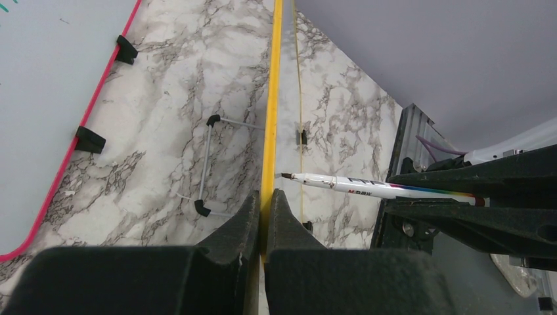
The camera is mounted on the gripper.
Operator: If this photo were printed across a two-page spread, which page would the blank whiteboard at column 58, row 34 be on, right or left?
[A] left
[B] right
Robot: [A]
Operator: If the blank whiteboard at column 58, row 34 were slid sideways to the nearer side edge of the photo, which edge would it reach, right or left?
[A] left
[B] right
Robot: [A]
